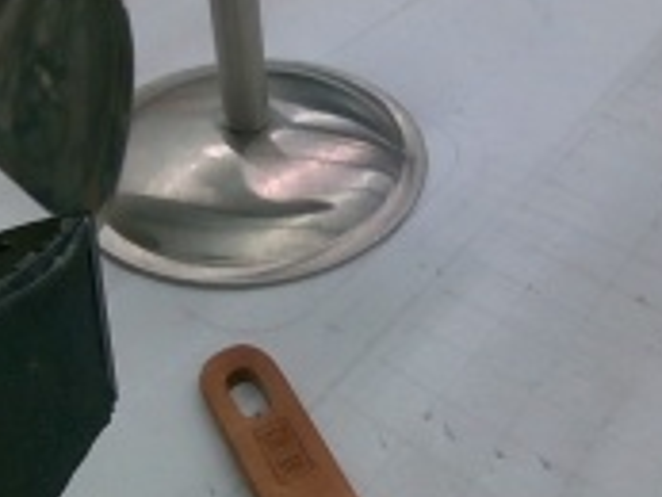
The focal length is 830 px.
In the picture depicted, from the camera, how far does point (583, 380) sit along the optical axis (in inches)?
10.65

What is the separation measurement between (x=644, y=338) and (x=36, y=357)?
248 millimetres

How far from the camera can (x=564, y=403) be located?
0.264 meters

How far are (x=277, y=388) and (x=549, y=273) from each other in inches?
4.37

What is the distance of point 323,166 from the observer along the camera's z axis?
13.44 inches

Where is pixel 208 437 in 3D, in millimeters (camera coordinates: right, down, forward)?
(-36, 57, 260)

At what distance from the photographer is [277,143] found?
0.348 meters

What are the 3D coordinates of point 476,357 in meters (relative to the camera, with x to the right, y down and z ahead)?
(0.050, 0.037, 0.279)

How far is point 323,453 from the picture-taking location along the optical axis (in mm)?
247

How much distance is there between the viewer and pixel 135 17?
44.1 centimetres

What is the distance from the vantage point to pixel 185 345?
286 millimetres

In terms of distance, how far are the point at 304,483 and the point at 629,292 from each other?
5.47 inches

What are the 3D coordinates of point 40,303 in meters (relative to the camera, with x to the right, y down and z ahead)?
(-0.025, 0.005, 0.076)

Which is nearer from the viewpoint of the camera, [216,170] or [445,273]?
[445,273]

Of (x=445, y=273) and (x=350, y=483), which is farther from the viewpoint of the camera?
(x=445, y=273)

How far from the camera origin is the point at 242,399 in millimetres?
269

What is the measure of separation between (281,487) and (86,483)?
0.057 metres

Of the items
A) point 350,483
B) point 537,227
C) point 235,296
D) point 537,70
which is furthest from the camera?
point 537,70

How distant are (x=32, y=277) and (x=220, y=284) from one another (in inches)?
8.98

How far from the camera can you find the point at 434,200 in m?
0.335

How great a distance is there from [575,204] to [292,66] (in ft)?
0.494

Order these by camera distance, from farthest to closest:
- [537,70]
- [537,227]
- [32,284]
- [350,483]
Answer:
[537,70], [537,227], [350,483], [32,284]

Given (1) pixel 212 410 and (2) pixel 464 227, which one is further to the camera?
(2) pixel 464 227
